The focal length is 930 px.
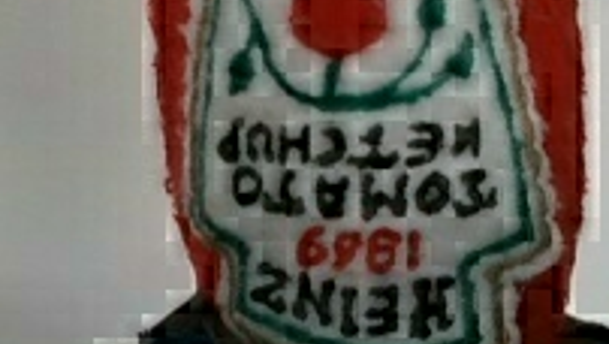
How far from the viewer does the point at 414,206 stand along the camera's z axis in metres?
0.152

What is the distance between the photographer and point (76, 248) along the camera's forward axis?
0.286 meters

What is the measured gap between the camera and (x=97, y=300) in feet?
0.934

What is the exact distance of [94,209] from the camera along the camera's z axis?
0.287 meters

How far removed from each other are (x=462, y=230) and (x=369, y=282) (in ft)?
0.056

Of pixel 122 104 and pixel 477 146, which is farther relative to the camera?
pixel 122 104

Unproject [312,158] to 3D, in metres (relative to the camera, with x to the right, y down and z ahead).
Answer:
(0.001, -0.002, 0.150)

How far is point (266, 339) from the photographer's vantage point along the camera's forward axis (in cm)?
15.2

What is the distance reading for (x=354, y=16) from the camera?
0.148 meters

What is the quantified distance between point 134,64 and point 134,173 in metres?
0.035

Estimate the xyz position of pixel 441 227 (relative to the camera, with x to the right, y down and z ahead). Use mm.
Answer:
(22, 9, 152)

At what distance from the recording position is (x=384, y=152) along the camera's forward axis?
0.150m

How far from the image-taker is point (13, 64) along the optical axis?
0.285m

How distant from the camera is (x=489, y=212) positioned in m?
0.153

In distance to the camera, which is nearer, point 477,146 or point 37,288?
point 477,146

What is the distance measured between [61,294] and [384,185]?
164 millimetres

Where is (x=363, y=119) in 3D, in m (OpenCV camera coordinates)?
(0.009, -0.008, 0.149)

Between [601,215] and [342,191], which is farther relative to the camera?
[601,215]

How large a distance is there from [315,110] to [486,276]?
0.127ft

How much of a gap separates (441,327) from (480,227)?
17 millimetres

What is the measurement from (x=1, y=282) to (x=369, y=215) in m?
0.172
